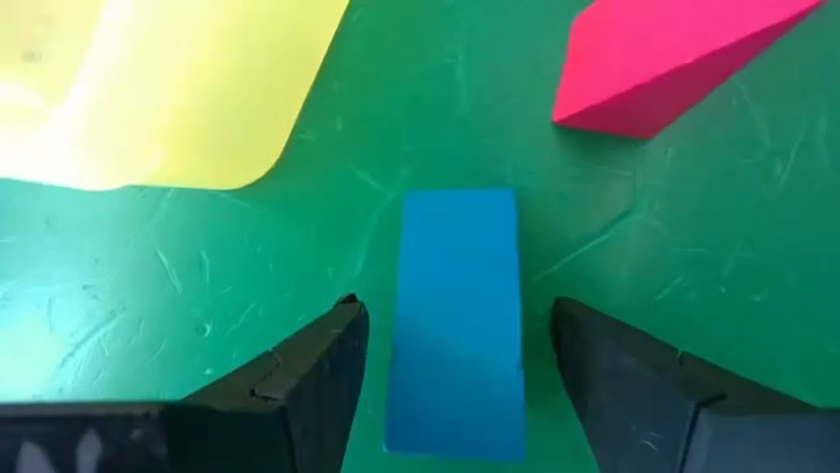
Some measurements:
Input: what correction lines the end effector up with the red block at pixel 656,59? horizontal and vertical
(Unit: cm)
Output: right: 3.2 cm and up: 6.0 cm
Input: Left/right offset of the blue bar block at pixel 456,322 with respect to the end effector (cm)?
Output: left: 0.3 cm
